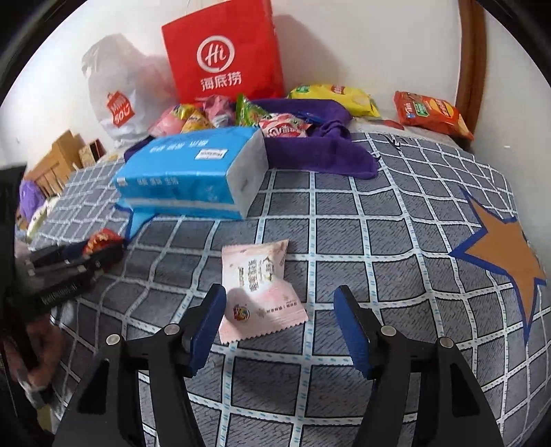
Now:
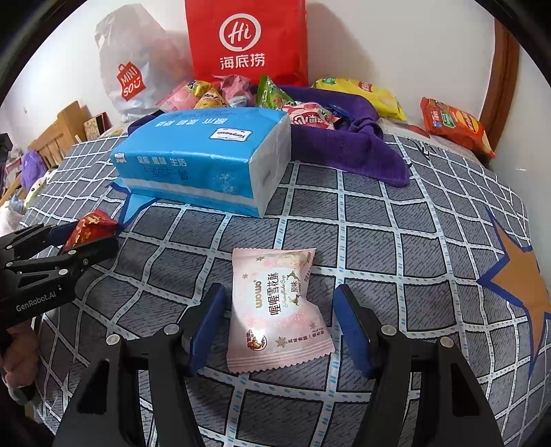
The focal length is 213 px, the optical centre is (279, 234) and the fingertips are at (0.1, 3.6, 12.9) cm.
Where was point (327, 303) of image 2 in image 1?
[301, 283]
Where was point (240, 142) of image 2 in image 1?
[218, 160]
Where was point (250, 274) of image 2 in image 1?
[235, 263]
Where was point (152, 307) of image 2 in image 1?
[158, 300]
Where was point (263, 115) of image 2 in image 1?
[237, 133]
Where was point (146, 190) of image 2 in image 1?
[146, 207]
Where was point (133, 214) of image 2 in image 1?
[137, 228]
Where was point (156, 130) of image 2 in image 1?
[150, 156]
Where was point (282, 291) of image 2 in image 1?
[259, 272]
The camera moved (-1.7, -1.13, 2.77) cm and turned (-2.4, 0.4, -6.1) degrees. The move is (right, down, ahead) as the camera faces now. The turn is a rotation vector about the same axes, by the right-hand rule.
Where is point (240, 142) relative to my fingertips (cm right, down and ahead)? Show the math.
Match in image 1: (218, 160)
Lens distortion: small
With the camera's turn undone = (218, 160) rotated by (2.4, -0.4, 6.1) degrees = (224, 143)
Parallax in x = 224 - 240 = -16 px
Pixels from centre = 224 - 279 = -55 px
Depth = (focal length × move right - pixels from centre × move ahead) / parallax = (213 × (-1.7) - (-55) × 2.77) / (-16) = (-362.1 - (-152.35)) / (-16) = -209.75 / (-16) = 13.1 cm
Right of the camera ≈ -2.6 cm
Down from the camera ≈ -6.1 cm
Offset = (right, down, depth) - fingertips = (-2.6, -6.1, 13.1) - (0.1, 3.6, 12.9) = (-2.7, -9.7, 0.2) cm
Would the fingertips close on that exact spot? no
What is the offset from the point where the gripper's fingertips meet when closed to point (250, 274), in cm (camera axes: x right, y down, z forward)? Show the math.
Match in image 1: (235, 263)
Lens distortion: small
With the camera's turn undone = (235, 263) rotated by (2.4, -0.4, 6.1) degrees = (231, 249)
Parallax in y = 249 - 274 = -25 px
Pixels from centre = 249 - 234 = 15 px
Depth = (focal length × move down - pixels from centre × move ahead) / parallax = (213 × (-1.13) - 15 × 2.77) / (-25) = (-240.69 - 41.55) / (-25) = -282.24 / (-25) = 11.3 cm
Right of the camera = (x - centre x) × depth / focal length = (250 - 279) × 11.3 / 213 = -1.5 cm
Down from the camera = (y - centre y) × depth / focal length = (274 - 234) × 11.3 / 213 = 2.1 cm
Offset = (right, down, depth) - fingertips = (-1.5, 2.1, 11.3) - (0.1, 3.6, 12.9) = (-1.6, -1.5, -1.6) cm
Would the fingertips close on that exact spot? maybe
